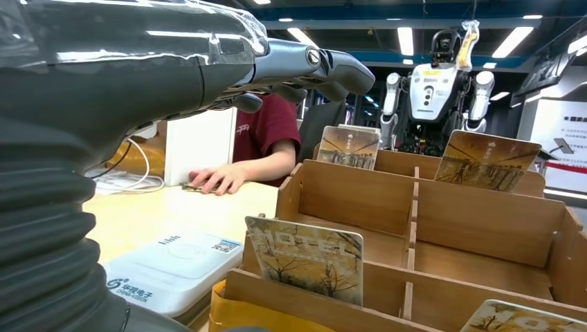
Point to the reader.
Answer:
(173, 265)

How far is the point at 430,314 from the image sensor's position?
142 millimetres
